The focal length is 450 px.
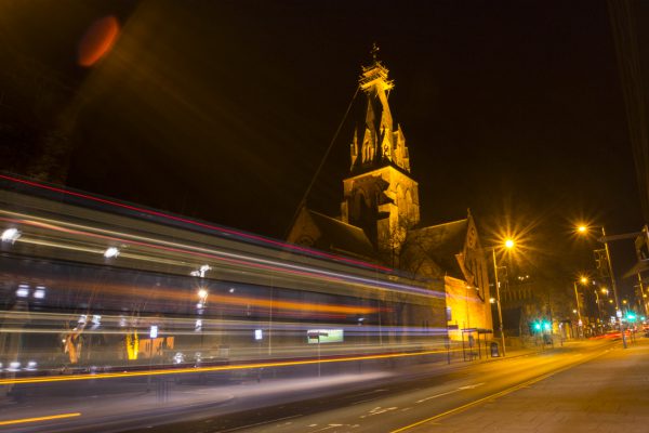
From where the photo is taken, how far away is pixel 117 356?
12867 millimetres

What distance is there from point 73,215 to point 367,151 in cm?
6409

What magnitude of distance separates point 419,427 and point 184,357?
30.7 ft

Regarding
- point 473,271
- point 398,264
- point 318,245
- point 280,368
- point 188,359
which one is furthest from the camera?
point 473,271

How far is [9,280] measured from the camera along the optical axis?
30.6ft

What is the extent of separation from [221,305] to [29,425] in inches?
214

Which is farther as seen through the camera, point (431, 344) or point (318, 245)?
point (318, 245)

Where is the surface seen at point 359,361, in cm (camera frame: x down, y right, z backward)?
(867, 211, -2706)

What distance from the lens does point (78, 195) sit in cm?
1056

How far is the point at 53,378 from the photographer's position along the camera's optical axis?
498 inches

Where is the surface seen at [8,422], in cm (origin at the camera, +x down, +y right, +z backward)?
(506, -777, -1107)

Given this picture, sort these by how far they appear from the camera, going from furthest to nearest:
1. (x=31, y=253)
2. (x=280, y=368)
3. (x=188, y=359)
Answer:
1. (x=280, y=368)
2. (x=188, y=359)
3. (x=31, y=253)

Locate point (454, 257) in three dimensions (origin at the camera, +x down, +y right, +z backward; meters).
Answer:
(5.59, 17.96, -62.12)

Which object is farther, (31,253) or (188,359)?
(188,359)

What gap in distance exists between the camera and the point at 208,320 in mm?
13430

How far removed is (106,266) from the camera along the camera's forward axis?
35.0ft

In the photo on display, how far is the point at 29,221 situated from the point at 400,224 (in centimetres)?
3340

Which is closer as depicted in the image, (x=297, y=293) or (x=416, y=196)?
(x=297, y=293)

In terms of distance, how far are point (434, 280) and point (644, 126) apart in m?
42.8

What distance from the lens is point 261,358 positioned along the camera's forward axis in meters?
17.2

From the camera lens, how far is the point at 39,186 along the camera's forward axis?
10031mm

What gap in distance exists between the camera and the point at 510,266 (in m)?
77.3

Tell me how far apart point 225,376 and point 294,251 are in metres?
9.39
